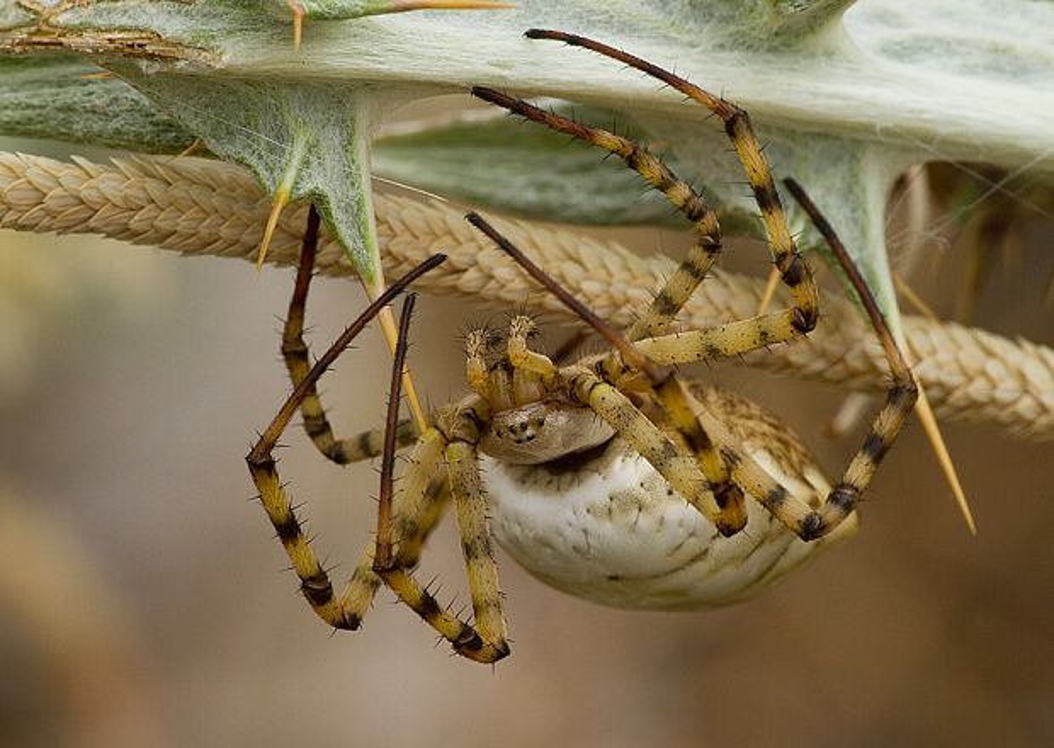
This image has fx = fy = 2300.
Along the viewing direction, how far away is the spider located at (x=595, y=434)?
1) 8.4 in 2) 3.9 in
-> 2
